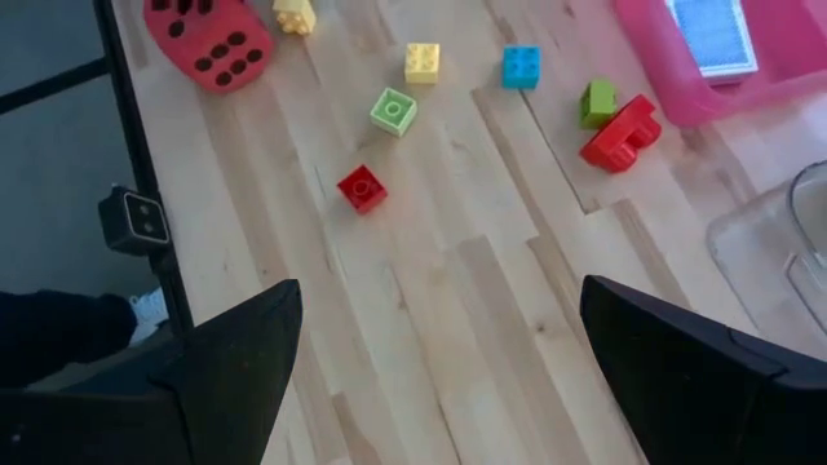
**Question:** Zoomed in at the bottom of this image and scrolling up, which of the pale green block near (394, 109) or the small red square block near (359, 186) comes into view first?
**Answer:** The small red square block.

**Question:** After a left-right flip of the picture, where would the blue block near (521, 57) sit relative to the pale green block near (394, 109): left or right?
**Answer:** Left.

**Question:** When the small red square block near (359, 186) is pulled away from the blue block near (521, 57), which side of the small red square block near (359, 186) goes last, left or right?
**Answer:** Right.

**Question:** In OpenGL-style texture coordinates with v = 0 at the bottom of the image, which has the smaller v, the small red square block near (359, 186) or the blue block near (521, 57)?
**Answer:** The small red square block.

